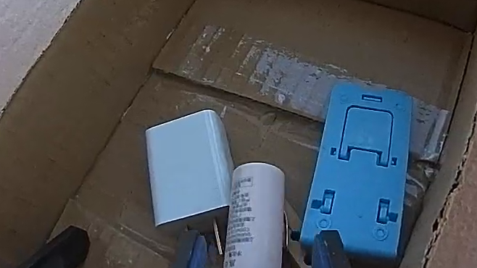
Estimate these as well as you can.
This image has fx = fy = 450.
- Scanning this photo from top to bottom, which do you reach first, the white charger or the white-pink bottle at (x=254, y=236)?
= the white charger
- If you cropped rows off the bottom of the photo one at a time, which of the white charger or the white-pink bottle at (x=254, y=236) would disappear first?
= the white-pink bottle
